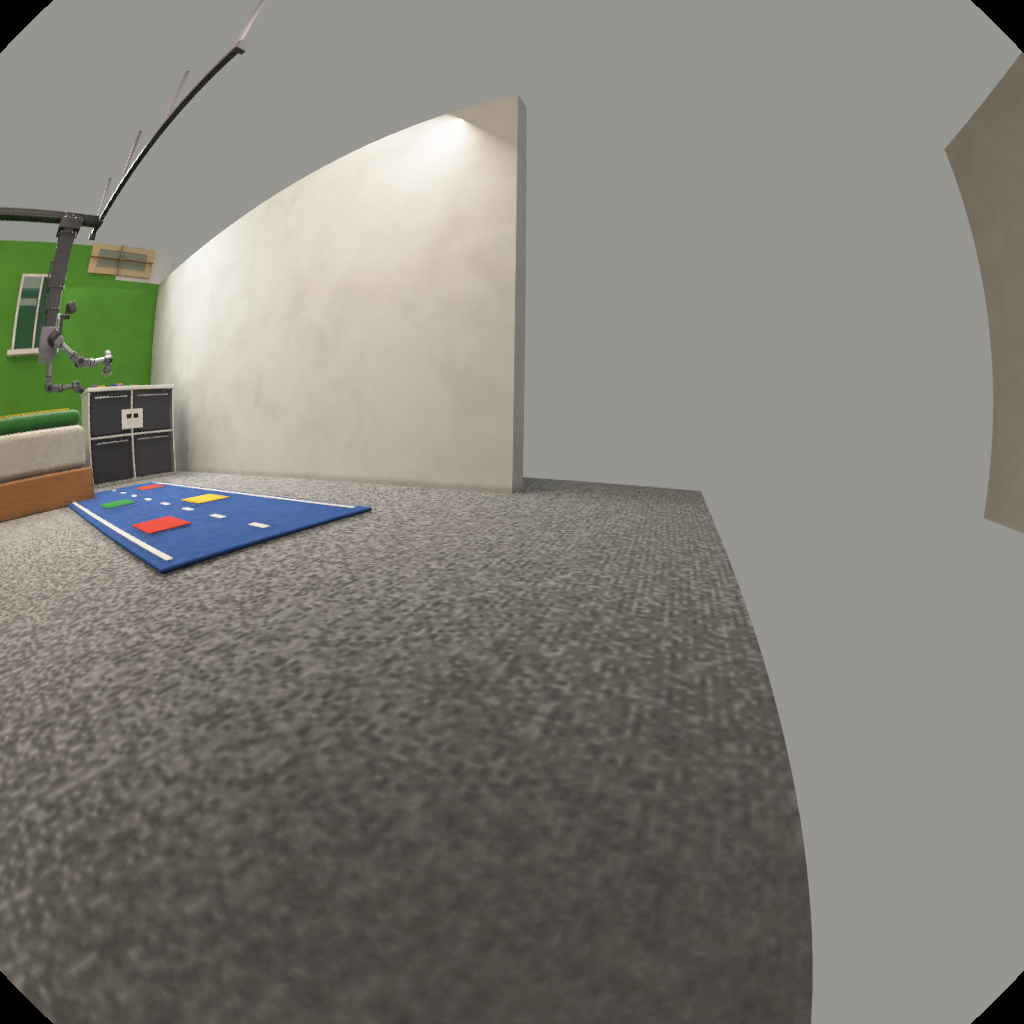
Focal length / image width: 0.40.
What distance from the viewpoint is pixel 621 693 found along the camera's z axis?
474 mm

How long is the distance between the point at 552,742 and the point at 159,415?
4217 mm

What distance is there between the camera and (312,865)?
215mm

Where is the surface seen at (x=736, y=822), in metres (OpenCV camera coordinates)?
(0.199, 0.275, 0.256)

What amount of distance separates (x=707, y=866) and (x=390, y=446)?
7.232 ft

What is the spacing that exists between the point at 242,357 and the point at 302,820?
3.344m

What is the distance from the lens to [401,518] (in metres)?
1.410

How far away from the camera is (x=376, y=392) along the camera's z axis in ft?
7.016

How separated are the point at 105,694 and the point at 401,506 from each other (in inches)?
52.07

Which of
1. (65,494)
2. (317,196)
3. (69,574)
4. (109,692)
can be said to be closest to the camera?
(109,692)

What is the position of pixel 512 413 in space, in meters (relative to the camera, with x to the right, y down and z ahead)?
(0.002, -0.453, 1.870)

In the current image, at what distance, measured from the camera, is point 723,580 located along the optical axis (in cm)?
84.5

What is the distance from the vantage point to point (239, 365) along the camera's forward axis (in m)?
2.612

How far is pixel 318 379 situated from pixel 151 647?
7.196ft

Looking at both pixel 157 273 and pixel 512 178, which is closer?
pixel 512 178

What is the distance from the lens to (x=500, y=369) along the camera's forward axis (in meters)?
1.850

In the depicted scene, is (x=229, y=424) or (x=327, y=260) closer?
(x=327, y=260)

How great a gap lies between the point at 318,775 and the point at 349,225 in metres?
2.786

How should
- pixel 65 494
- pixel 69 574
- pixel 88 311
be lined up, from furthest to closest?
pixel 88 311 → pixel 65 494 → pixel 69 574

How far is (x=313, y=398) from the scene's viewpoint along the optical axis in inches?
91.93

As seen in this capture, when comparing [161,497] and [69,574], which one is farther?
[161,497]

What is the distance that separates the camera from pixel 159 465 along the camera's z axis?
284.6 centimetres

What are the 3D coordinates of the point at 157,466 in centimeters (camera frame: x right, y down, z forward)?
(-327.3, -42.0, 282.7)
